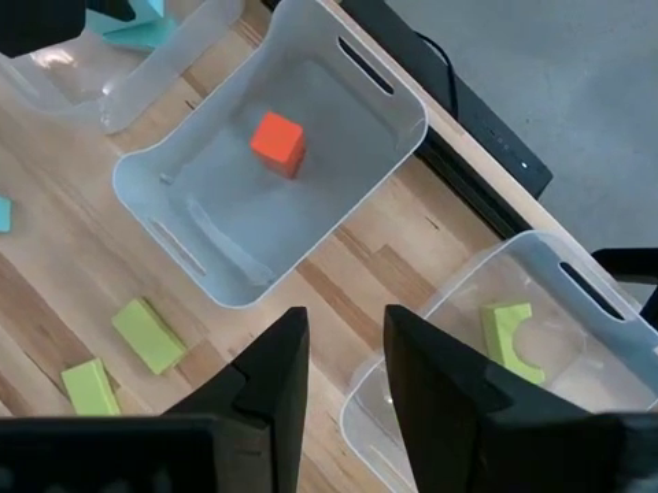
Can you measure the point at (483,67) to the point at (8,230)?
(A) 242.5 centimetres (B) 125.1 centimetres
Answer: (B)
Distance of the point at (269,338) from the lens?
(A) 8.5 centimetres (B) 4.6 centimetres
Answer: (A)
what is distance of the point at (265,217) to the camera
(A) 27.1 centimetres (B) 55.3 centimetres (C) 38.7 centimetres
Answer: (C)
